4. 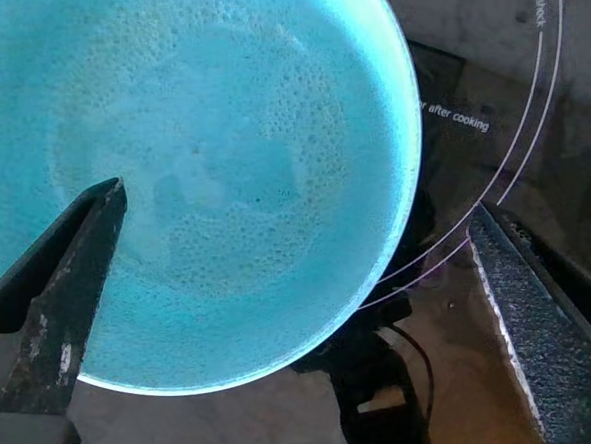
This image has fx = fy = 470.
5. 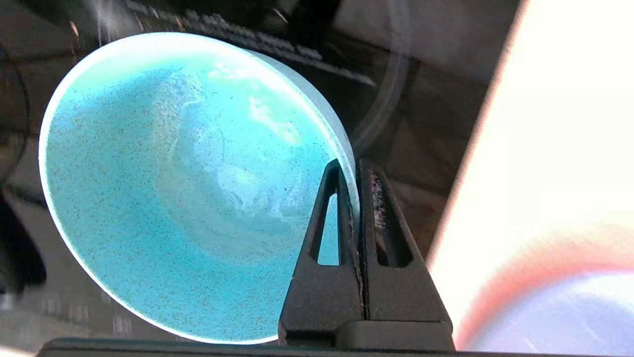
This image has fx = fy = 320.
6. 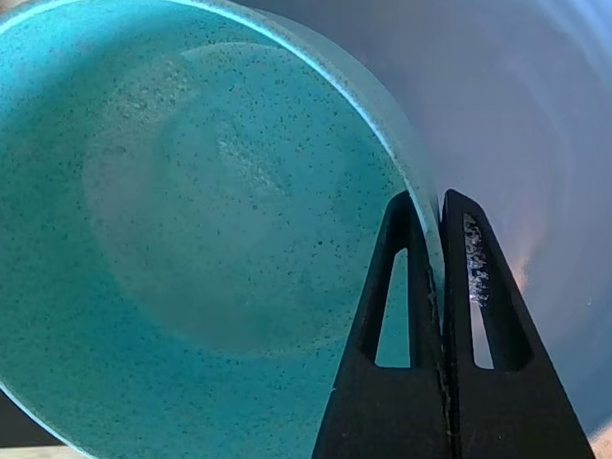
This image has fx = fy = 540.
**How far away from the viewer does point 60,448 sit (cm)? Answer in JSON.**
{"estimate_cm": 23.9}

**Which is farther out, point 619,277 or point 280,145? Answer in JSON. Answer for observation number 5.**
{"estimate": "point 619,277"}

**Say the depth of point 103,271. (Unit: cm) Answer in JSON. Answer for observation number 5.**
{"estimate_cm": 15.5}

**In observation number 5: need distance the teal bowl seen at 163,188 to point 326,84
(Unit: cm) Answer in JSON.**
{"estimate_cm": 11.8}

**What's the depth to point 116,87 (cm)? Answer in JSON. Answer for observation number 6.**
{"estimate_cm": 16.5}

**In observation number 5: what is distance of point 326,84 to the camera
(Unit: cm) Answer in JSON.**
{"estimate_cm": 20.8}

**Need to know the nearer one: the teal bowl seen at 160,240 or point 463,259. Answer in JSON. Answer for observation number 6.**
{"estimate": "point 463,259"}

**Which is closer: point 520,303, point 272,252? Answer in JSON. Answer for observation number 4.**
{"estimate": "point 520,303"}

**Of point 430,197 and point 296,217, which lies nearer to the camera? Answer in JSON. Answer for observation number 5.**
{"estimate": "point 296,217"}

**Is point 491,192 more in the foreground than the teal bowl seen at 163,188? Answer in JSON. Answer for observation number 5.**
{"estimate": false}

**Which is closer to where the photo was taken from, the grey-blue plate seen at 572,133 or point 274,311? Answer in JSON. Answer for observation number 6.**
{"estimate": "grey-blue plate seen at 572,133"}

